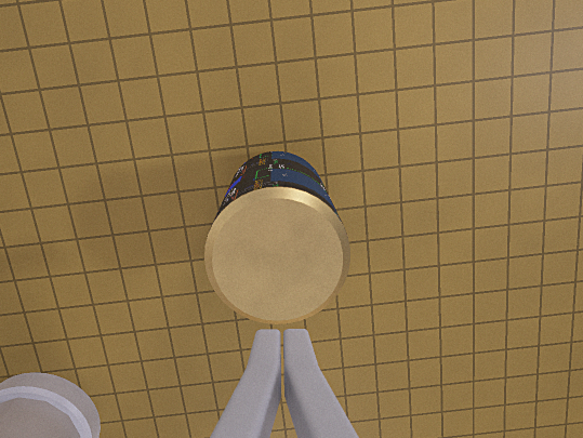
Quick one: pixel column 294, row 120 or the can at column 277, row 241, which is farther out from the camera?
pixel column 294, row 120

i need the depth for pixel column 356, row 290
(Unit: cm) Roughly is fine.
35

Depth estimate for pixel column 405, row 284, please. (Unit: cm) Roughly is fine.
35

